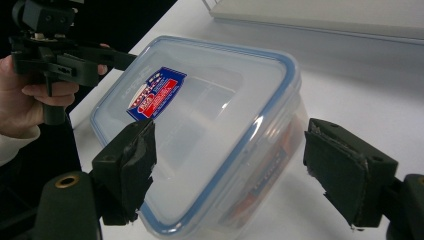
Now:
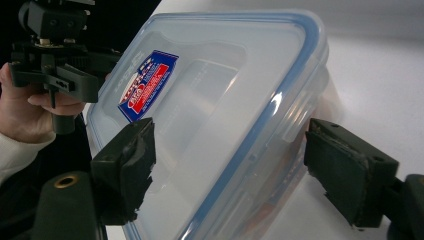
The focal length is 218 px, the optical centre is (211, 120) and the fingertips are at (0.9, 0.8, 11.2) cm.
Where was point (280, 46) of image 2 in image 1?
[268, 75]
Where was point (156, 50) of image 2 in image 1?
[165, 67]
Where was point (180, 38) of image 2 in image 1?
[186, 60]
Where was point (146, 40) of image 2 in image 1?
[153, 57]
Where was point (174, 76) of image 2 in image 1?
[182, 91]
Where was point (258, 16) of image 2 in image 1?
[252, 51]
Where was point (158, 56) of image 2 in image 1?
[167, 72]
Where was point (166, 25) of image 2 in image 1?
[172, 47]
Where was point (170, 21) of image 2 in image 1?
[176, 44]
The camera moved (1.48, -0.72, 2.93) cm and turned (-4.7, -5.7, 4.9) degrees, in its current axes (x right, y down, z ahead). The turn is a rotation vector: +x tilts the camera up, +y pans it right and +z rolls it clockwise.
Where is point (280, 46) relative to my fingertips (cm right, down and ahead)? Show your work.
Match in image 1: (268, 75)
Lens distortion: small
Without the rotation = (268, 75) rotated by (4.7, 5.7, -4.9) degrees = (288, 48)
Shift in x = 288 - 280 = 8 px, too small to triangulate
Depth by eye ~ 9.2 cm
Right of the camera = (x - centre x) * depth / focal length = (280 - 211) * 9.2 / 218 = 2.9 cm
Down from the camera = (y - centre y) * depth / focal length = (46 - 120) * 9.2 / 218 = -3.1 cm
From the fingertips = (right, down, depth) - fingertips = (2.9, -3.1, 9.2) - (0.9, 0.8, 11.2) = (2.0, -3.9, -2.0) cm
Would closing now pinch that exact spot? no
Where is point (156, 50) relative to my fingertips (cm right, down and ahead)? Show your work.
Match in image 1: (165, 67)
Lens distortion: small
Without the rotation = (165, 67) rotated by (4.7, 5.7, -4.9) degrees = (181, 52)
Shift in x = 181 - 156 = 25 px
Pixels from centre = 181 - 211 = -30 px
Depth = (focal length * move right - pixels from centre * move ahead) / shift = (218 * 1.48 - (-30) * 2.93) / 25 = (322.64 - (-87.9)) / 25 = 410.54 / 25 = 16.4 cm
Right of the camera = (x - centre x) * depth / focal length = (156 - 211) * 16.4 / 218 = -4.1 cm
Down from the camera = (y - centre y) * depth / focal length = (50 - 120) * 16.4 / 218 = -5.3 cm
From the fingertips = (right, down, depth) - fingertips = (-4.1, -5.3, 16.4) - (0.9, 0.8, 11.2) = (-5.0, -6.1, 5.2) cm
Would closing now pinch that exact spot? no
